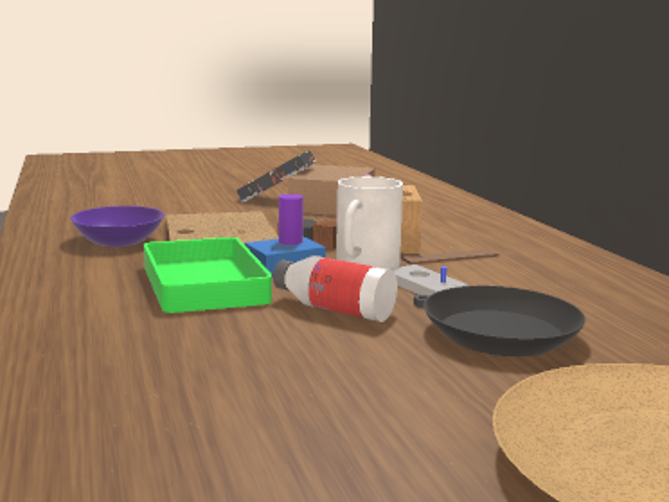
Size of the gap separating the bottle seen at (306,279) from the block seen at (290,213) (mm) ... 67mm
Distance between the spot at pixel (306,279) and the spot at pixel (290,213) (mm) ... 165mm
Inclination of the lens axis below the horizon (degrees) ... 16 degrees
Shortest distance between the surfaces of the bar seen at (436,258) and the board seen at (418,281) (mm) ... 34mm
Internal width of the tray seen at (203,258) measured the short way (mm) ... 106mm
